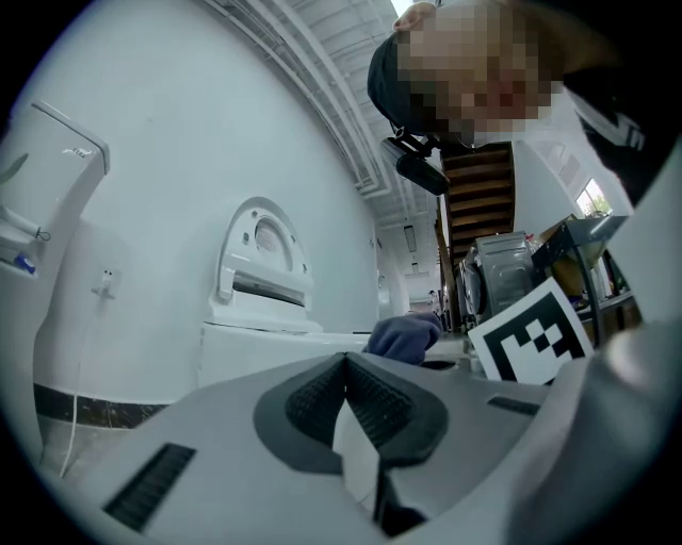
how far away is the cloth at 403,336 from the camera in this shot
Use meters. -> Close to 0.146 m.
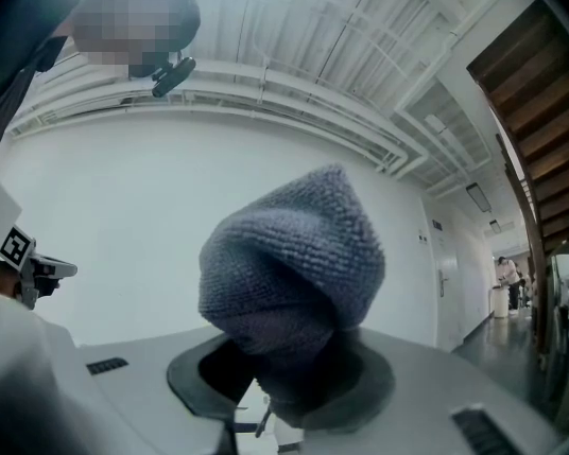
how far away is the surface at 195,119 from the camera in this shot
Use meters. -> Close to 1.204 m.
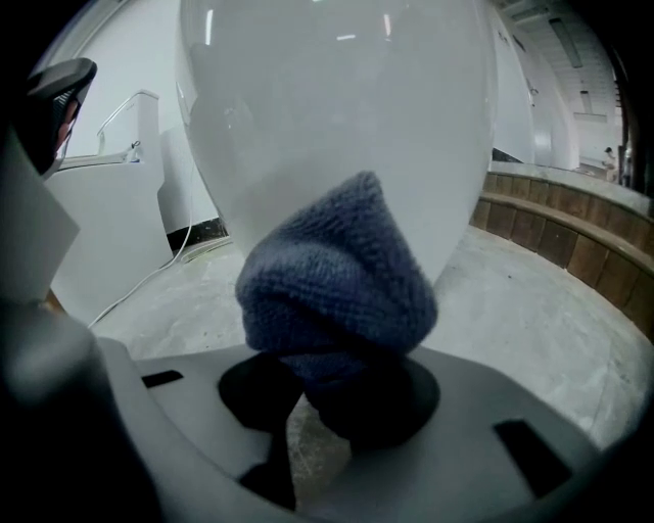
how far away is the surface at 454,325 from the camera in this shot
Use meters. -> Close to 0.154 m.
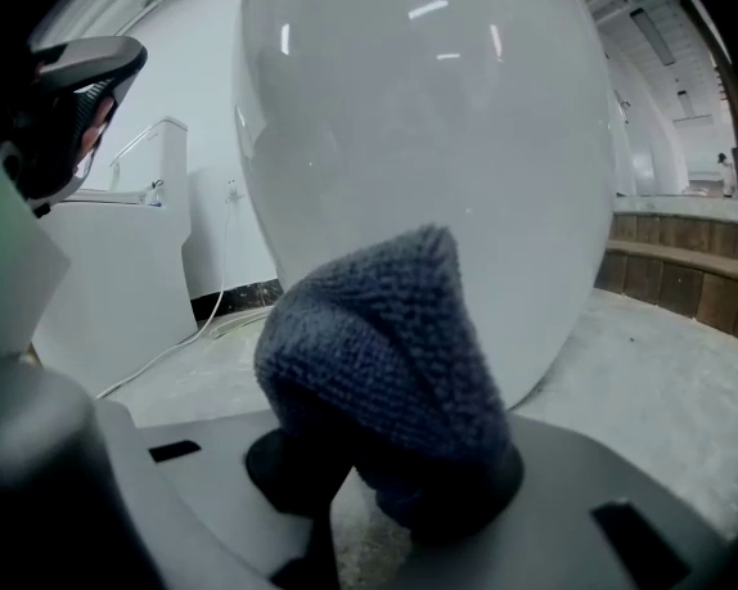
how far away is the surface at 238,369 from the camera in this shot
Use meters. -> Close to 0.283 m.
